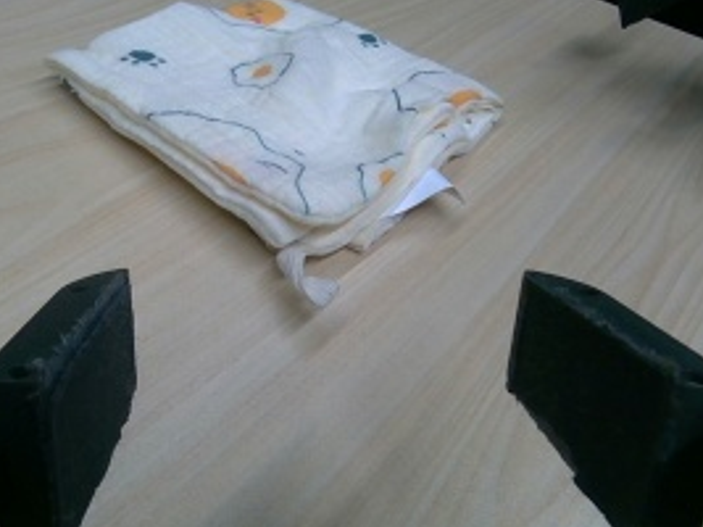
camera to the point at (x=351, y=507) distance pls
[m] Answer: 0.137 m
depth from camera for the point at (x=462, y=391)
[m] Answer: 0.169 m
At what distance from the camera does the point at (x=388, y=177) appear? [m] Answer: 0.198 m
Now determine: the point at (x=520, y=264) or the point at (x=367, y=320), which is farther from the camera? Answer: the point at (x=520, y=264)
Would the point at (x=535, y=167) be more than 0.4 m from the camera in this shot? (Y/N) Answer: N
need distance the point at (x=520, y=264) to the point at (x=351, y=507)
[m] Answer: 0.113 m
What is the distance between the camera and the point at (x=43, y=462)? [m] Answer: 0.062 m
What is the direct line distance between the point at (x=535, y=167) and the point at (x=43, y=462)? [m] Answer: 0.241 m
